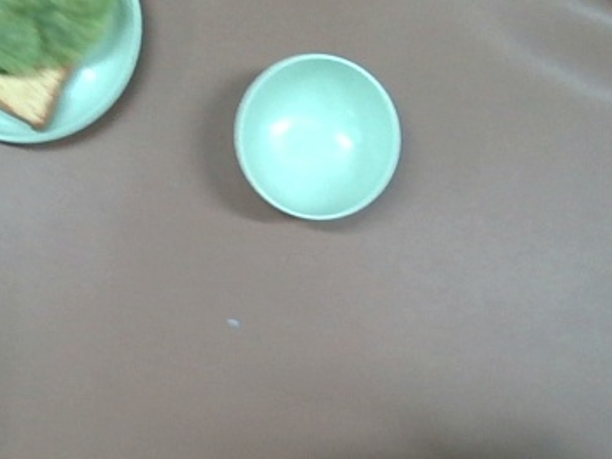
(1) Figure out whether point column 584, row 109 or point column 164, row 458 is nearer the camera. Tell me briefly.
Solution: Point column 164, row 458, by the look of it.
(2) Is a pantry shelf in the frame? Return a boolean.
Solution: false
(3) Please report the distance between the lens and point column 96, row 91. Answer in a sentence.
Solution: I'd say 577 millimetres.
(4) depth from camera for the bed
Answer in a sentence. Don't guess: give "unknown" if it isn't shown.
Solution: unknown
